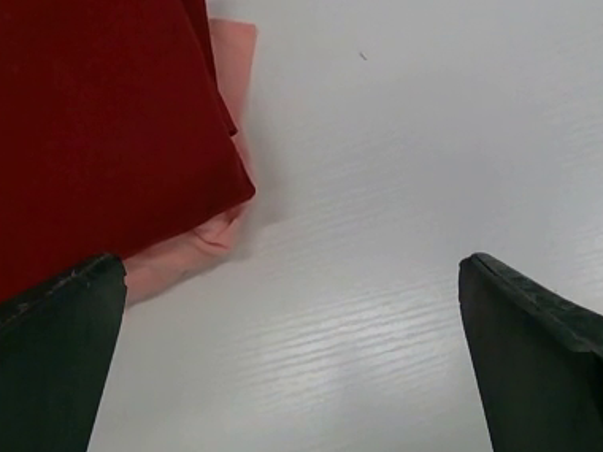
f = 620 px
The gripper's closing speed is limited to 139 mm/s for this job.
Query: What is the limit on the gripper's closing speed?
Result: 139 mm/s
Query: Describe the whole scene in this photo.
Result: Layered pieces of cloth, dark red and pale pink, lie at the upper left of a plain white surface. Two dark gripper fingers reach in from the lower left and lower right corners. The rest of the surface is mostly bare, apart from a small dark mark near the top.
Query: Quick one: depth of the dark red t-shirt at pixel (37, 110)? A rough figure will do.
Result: 13 in.
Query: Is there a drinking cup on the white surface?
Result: No, there is no cup in view.
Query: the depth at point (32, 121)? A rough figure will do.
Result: 13 in.
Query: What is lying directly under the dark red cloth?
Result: A pale pink cloth
